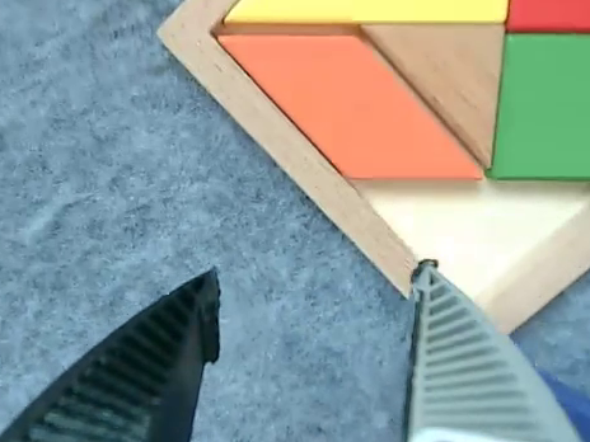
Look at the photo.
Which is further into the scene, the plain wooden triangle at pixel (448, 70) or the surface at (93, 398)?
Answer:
the plain wooden triangle at pixel (448, 70)
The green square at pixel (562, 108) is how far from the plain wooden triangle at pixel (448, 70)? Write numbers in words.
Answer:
three centimetres
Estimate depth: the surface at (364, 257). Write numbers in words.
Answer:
sixteen centimetres
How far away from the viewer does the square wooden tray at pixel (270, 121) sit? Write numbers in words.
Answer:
fifteen centimetres
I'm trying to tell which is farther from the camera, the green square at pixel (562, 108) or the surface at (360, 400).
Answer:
the surface at (360, 400)
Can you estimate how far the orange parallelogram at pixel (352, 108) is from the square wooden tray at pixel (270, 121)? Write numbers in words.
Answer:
two centimetres
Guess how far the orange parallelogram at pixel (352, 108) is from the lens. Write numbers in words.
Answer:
fifteen centimetres
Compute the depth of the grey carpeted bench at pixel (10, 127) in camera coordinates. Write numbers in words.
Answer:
fifteen centimetres
